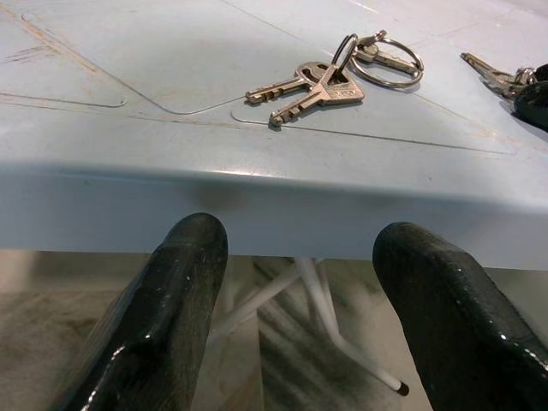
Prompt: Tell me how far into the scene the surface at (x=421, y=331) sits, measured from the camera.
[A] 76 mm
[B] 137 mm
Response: [A]

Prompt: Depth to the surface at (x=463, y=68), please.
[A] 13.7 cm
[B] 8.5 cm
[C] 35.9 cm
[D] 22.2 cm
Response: [D]

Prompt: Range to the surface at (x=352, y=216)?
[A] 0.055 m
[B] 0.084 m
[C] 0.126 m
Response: [C]

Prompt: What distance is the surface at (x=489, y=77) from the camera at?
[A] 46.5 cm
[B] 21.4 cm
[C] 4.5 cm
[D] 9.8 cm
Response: [B]

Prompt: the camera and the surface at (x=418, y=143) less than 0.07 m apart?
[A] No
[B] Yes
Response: [A]

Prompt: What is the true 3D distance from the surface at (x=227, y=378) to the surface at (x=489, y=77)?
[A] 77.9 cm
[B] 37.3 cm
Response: [A]

